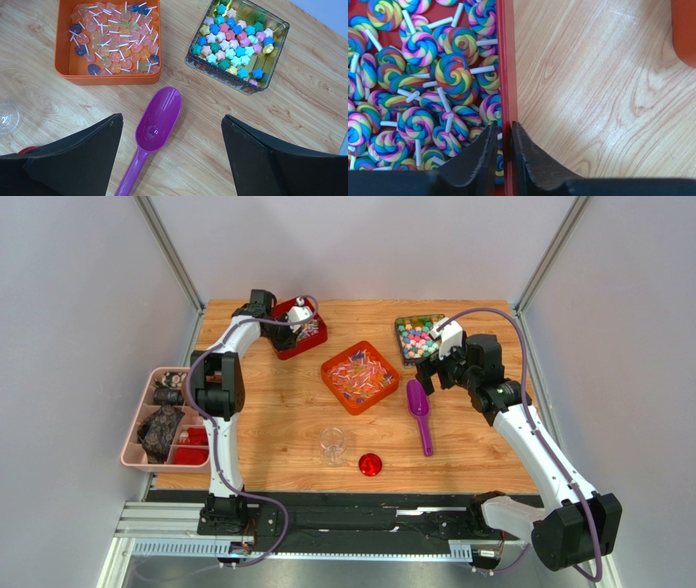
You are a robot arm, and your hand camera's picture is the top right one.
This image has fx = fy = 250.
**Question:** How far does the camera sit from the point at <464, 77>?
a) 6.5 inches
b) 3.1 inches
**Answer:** a

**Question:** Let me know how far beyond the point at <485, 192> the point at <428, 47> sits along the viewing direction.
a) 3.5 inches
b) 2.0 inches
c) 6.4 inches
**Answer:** a

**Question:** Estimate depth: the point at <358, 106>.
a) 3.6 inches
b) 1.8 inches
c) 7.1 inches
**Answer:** c

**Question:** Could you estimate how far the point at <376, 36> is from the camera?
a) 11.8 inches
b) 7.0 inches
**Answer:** b

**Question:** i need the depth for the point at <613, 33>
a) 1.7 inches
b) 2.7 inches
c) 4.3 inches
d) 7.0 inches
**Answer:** d

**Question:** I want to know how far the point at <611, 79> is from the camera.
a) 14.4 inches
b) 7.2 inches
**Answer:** b

